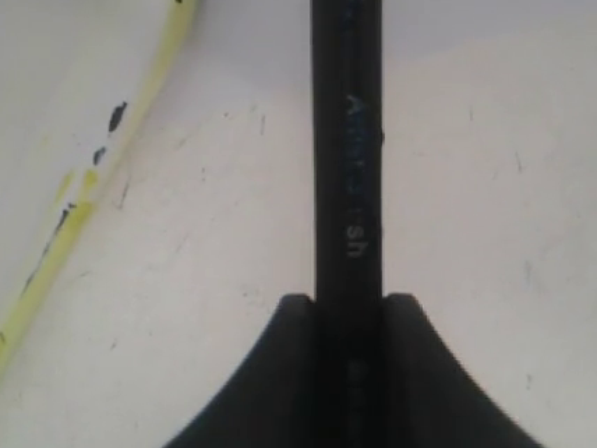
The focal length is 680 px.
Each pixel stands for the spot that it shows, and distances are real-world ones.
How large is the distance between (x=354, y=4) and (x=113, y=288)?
4.65 inches

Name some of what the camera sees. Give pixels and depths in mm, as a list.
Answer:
- brush handle (348, 109): 99 mm

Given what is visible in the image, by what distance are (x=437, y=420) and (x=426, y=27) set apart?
0.118m

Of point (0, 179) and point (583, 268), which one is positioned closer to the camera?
point (0, 179)

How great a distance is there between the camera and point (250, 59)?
16.8cm

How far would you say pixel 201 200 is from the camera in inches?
7.12

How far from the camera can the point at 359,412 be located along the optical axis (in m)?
0.106

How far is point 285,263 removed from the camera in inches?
7.52

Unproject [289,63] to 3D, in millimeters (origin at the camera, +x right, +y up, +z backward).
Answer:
(-2, 40, -170)

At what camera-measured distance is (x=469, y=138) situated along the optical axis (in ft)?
0.606

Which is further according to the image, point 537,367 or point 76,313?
point 537,367

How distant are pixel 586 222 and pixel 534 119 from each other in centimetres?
3.7

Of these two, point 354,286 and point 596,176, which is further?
point 596,176

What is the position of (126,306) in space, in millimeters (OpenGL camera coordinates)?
(-46, -22, -189)

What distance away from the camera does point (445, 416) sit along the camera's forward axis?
8.1 centimetres

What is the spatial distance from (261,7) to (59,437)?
130 millimetres

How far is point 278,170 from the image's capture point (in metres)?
0.181

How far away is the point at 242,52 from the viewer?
16.7cm
